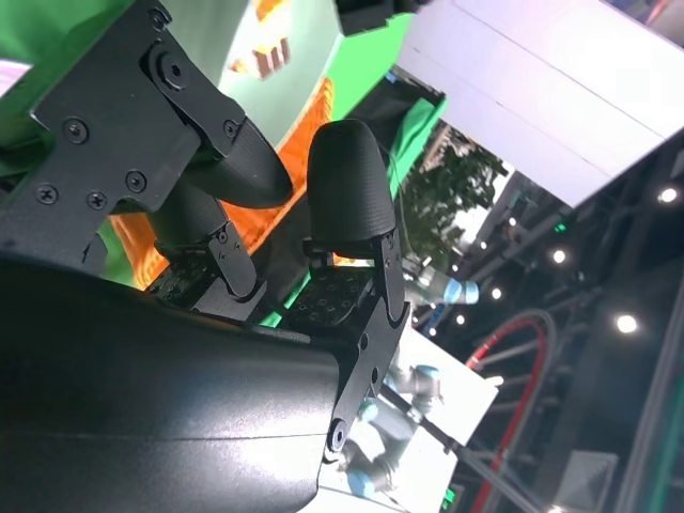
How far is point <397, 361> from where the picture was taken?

~1.85 m.

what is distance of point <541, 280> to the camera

~5.52 m.

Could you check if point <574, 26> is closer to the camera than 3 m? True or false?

True.

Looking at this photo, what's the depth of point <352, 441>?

~1.78 m.

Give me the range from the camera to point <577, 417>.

~3.58 m.

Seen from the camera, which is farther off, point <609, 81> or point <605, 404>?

Point <605, 404>.

